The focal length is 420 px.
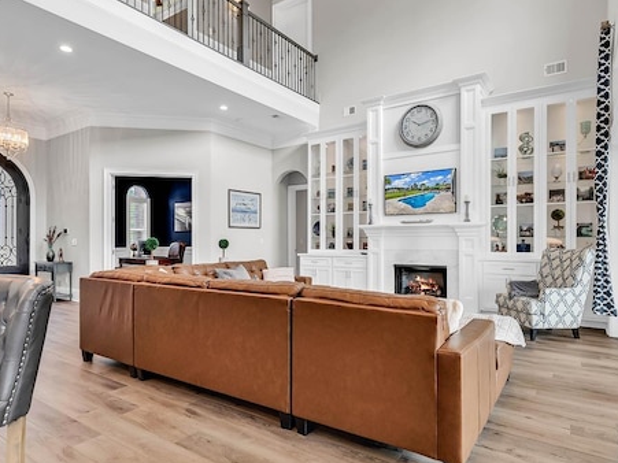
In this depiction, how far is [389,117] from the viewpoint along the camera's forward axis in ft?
21.2

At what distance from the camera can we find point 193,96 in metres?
6.18

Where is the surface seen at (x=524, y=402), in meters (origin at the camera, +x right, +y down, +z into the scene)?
(1.49, 1.18, 2.90)

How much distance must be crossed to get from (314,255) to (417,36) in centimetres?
402

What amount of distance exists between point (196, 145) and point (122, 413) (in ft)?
18.2

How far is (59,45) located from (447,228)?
17.3 feet

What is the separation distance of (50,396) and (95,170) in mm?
5015

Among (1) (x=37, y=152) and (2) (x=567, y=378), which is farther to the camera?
(1) (x=37, y=152)

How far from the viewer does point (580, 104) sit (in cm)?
540

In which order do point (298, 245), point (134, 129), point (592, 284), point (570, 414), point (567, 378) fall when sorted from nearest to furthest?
point (570, 414), point (567, 378), point (592, 284), point (134, 129), point (298, 245)

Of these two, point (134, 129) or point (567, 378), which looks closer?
point (567, 378)

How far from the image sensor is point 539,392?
309 centimetres

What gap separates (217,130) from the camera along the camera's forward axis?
752cm

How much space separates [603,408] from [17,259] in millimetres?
8964

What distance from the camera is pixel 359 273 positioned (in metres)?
6.97

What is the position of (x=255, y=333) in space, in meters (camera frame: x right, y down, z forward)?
(-0.33, 0.63, 2.54)

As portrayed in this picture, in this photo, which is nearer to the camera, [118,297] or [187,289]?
[187,289]

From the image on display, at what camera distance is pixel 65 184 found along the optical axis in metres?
7.51

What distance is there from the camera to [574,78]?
547cm

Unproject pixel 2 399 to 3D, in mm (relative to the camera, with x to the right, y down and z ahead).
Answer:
(-978, 535, 1288)

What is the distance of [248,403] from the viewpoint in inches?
111

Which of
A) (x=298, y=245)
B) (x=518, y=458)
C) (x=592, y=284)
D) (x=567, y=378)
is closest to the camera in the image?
(x=518, y=458)

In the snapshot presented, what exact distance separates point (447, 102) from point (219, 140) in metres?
3.97
